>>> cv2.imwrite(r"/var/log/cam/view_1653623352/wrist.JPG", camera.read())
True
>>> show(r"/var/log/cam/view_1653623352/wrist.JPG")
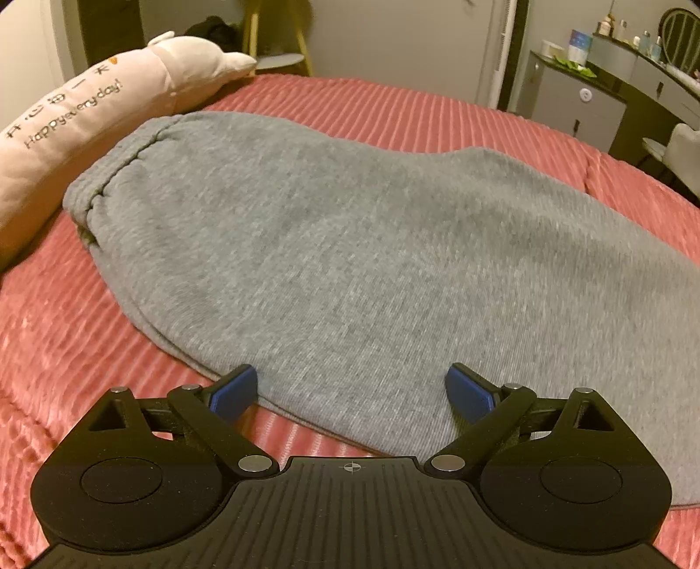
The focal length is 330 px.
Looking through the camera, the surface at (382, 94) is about 45.8 centimeters away.
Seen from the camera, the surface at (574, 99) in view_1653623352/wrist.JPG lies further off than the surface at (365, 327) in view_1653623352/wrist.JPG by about 84.1 centimeters.
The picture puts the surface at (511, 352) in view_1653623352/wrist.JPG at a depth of 16.9 centimeters.
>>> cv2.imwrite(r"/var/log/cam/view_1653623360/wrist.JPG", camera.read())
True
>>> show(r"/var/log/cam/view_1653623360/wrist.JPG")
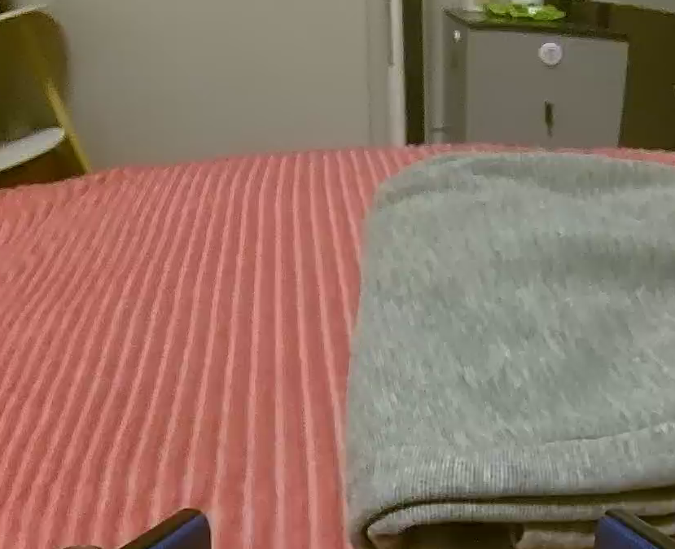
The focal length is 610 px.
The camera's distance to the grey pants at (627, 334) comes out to 25.8 centimeters.
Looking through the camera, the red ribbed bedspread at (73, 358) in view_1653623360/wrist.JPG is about 35.3 centimeters away.
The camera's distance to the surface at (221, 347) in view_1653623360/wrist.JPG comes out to 34.8 centimeters.
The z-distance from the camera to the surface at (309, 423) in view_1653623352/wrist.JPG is 15.2 centimeters.
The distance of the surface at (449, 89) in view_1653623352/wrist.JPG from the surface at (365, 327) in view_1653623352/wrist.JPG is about 189.3 centimeters.
